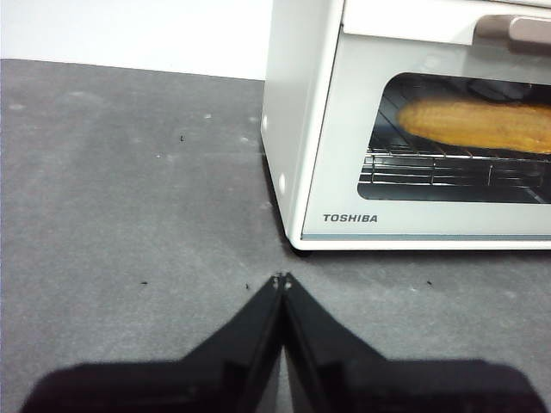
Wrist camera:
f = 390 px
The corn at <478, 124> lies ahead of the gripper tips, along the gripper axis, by 15.2 cm.
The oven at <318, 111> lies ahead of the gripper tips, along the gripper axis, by 12.9 cm.
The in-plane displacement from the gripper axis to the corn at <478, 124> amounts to 12.6 cm right and 3.2 cm up.
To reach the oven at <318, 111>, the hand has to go right.
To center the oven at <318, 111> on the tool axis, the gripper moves 2.1 cm right and 4.3 cm up.
